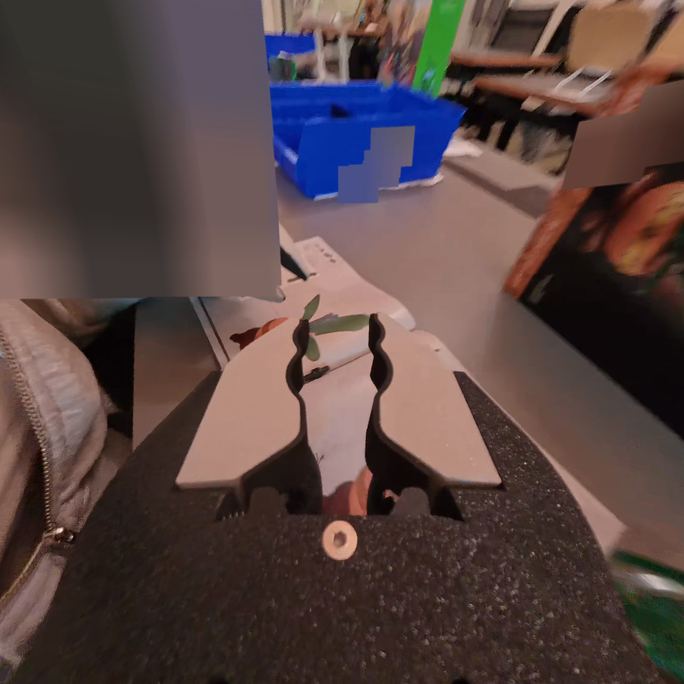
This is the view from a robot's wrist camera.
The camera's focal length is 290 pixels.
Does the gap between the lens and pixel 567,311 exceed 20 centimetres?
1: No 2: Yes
2: Yes
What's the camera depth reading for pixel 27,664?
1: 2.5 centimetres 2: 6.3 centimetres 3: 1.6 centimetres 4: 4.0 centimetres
4: 4.0 centimetres
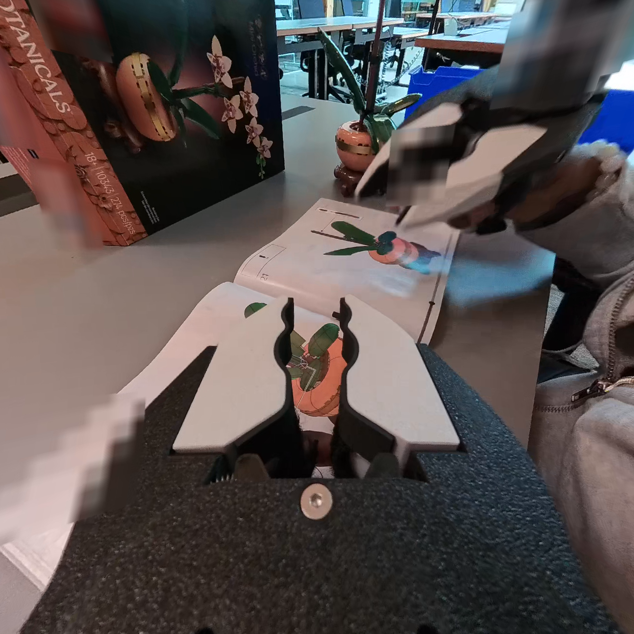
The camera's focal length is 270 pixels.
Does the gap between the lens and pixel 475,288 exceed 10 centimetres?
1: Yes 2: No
1: Yes
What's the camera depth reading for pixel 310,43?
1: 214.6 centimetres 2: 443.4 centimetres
1: 214.6 centimetres
